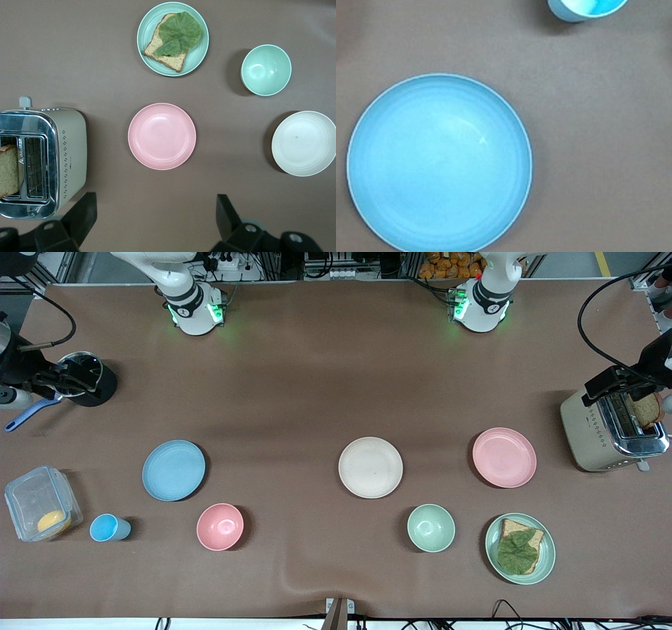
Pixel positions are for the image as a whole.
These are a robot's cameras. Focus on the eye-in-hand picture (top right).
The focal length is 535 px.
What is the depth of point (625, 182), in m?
0.599
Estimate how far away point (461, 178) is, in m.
0.595
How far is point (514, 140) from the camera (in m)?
0.587
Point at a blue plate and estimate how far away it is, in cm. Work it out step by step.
Position in the image: (441, 167)
Opposite edges: (346, 166), (532, 166)
Size in pixels = 532 − 346 = 186 px
Actual size ≈ 20.4 cm
Depth = focal length × actual size ÷ size in pixels = 535 × 20.4 ÷ 186 = 58.7 cm
